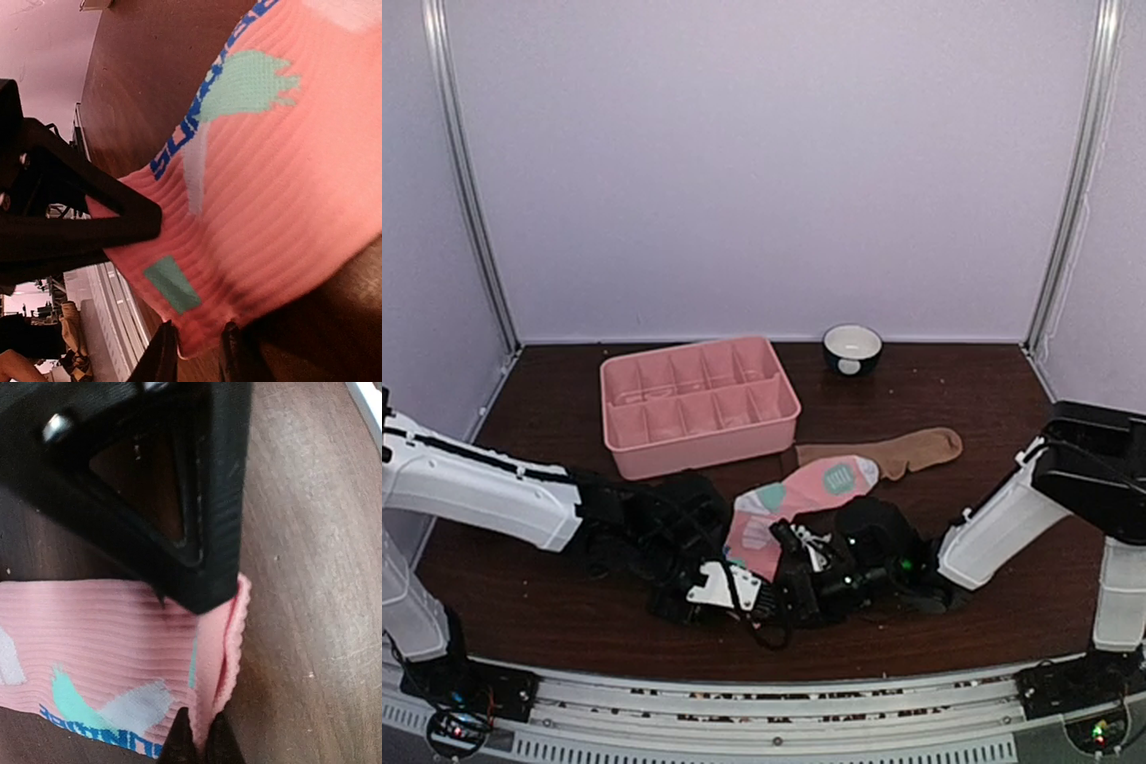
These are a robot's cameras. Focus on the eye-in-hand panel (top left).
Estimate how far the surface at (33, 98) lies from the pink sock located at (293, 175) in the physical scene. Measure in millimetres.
My estimate is 622 millimeters.
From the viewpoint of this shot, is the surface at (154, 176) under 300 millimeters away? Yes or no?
yes
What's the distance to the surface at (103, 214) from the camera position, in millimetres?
113 millimeters or so.
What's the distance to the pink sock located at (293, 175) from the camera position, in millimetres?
I'd estimate 68 millimeters.
